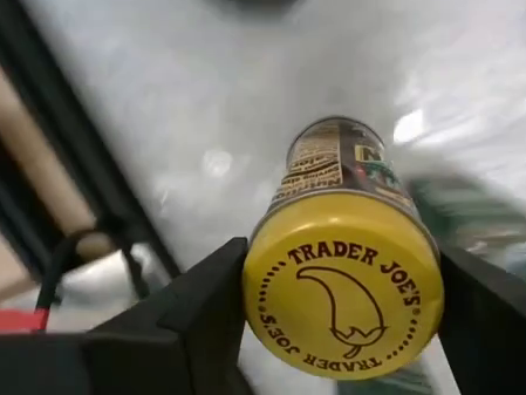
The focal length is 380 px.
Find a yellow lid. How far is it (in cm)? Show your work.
Position in the image: (342, 284)
Edges: (244, 286), (442, 286)
Apparent span = 442 - 244 = 198 px
Actual span ~ 4.3 cm
Depth = focal length * actual span / apparent span = 380 * 4.3 / 198 = 8.3 cm
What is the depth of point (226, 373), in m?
0.081
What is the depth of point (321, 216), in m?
0.078
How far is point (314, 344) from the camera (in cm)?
8.8
